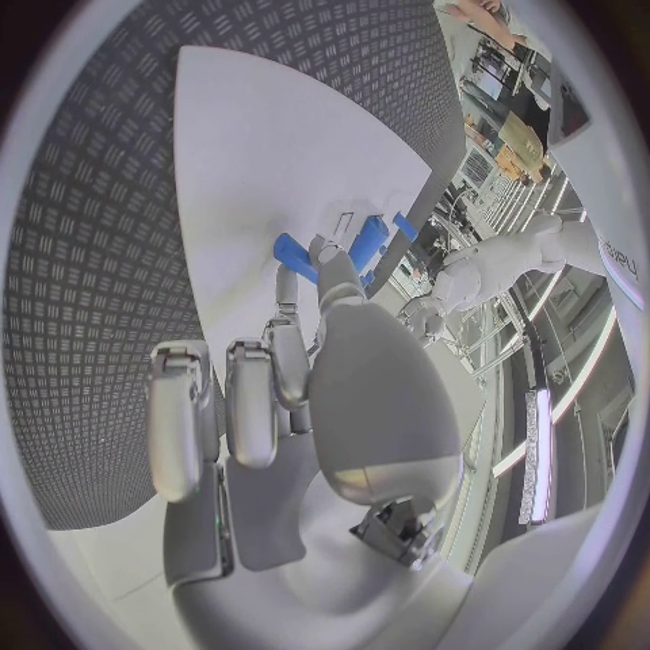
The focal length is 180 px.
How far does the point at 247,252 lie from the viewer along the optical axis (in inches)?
4.26

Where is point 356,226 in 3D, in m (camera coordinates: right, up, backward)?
(0.036, 0.073, -0.161)

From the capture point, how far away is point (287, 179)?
0.308ft

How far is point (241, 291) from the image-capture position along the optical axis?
12.8cm

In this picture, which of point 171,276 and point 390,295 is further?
point 390,295

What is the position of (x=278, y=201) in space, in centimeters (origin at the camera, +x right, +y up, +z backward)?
(-2.4, 6.0, -10.0)

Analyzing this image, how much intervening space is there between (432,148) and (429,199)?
0.222 m

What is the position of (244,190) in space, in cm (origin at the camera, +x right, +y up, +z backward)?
(-3.8, 5.5, -8.0)

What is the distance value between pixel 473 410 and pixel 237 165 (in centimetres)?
162.4

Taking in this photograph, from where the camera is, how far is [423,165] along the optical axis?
8.53 inches

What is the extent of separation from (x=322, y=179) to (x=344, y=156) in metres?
0.023

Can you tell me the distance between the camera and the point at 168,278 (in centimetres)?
7.9

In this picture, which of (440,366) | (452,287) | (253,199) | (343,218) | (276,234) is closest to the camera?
(253,199)

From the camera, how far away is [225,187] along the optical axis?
0.234 feet

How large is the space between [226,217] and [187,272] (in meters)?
0.035

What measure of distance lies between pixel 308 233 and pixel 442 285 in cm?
37.3

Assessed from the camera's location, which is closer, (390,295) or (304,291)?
(304,291)

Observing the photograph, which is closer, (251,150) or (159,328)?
(251,150)

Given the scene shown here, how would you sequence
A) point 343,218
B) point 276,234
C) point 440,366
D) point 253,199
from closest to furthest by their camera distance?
point 253,199 → point 276,234 → point 343,218 → point 440,366

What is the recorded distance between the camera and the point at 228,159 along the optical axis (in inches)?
2.49

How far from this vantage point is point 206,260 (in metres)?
0.089

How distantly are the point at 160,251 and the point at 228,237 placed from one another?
37mm

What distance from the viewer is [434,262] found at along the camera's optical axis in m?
1.525
